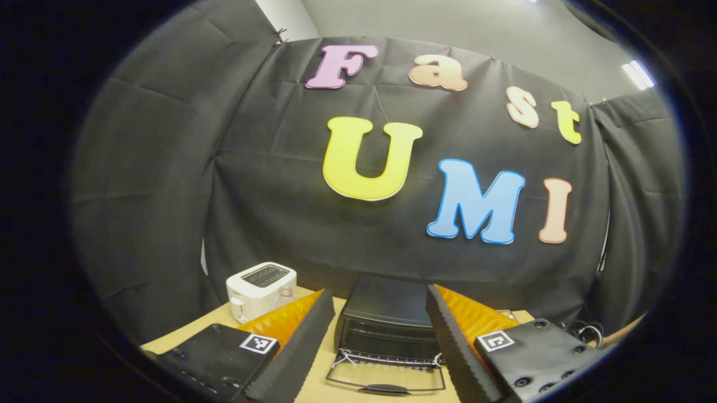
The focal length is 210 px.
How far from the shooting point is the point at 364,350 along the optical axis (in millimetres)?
417

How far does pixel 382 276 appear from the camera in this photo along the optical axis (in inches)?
28.46

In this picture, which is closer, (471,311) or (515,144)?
(471,311)

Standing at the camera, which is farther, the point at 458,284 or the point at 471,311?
the point at 458,284

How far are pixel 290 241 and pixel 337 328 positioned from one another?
1.504 feet

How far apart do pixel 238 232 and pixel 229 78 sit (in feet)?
2.676

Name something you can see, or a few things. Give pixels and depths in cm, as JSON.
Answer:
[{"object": "white toaster", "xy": [260, 282], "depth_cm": 49.9}, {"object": "black electric oven", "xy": [385, 308], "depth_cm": 43.8}]

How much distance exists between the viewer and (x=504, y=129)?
2.126 ft

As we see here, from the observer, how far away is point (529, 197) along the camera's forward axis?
2.035 feet

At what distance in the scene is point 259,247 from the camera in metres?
0.806

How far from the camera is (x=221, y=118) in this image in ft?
2.309

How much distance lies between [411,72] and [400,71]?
52mm

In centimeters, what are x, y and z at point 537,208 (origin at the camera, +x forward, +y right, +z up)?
(61.1, 72.1, -3.5)

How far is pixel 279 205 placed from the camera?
0.777 m

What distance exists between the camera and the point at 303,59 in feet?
2.675

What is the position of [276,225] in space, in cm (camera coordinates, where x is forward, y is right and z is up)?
(77.6, -32.8, -10.9)

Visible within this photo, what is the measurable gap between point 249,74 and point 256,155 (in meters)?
0.546
